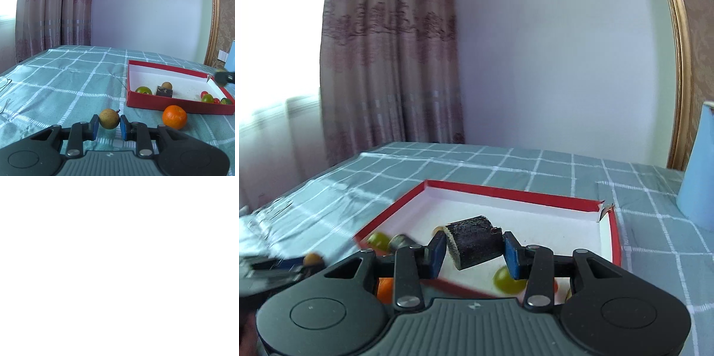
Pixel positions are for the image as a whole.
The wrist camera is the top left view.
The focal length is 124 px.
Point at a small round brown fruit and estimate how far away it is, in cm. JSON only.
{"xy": [109, 118], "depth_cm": 14.2}
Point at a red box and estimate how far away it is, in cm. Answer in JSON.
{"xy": [176, 104], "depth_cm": 19.9}
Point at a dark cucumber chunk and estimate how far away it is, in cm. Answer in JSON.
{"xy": [164, 91], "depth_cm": 21.7}
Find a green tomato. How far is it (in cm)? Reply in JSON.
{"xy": [144, 90], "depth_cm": 22.0}
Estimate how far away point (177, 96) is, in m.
0.26
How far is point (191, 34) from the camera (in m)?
0.88
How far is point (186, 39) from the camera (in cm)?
91.5
